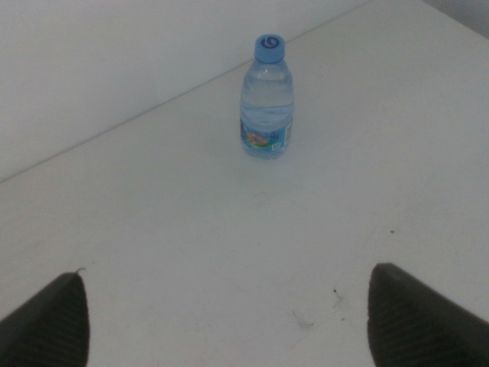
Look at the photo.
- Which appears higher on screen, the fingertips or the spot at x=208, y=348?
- In the camera image, the fingertips appear higher than the spot at x=208, y=348.
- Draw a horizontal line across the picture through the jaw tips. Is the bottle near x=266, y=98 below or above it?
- In the picture, the bottle near x=266, y=98 is above the jaw tips.
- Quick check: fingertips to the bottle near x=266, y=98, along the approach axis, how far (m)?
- I'd say 0.408 metres.
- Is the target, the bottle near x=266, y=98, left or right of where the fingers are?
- Right!
